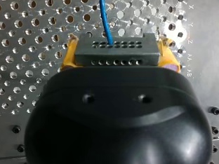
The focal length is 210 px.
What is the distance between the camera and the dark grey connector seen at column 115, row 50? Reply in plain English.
It's 12.2 cm away.

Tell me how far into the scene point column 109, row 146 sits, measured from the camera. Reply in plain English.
Its depth is about 6.5 cm.

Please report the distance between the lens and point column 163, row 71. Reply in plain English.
It's 9.3 cm away.

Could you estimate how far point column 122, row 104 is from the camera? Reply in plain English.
Maybe 7.5 cm.

